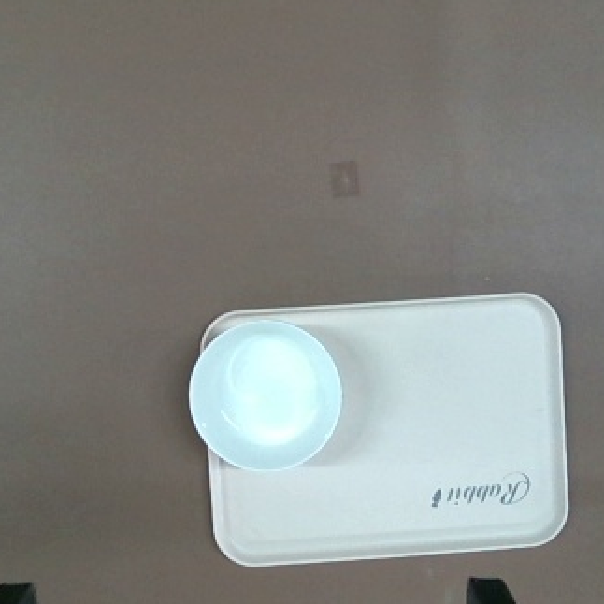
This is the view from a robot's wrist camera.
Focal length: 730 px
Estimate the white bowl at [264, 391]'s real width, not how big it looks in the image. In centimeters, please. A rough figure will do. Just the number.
12

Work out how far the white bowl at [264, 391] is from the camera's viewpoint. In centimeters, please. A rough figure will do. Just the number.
60

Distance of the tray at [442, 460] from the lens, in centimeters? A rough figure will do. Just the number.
62

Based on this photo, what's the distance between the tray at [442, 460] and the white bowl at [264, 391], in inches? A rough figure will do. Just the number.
7

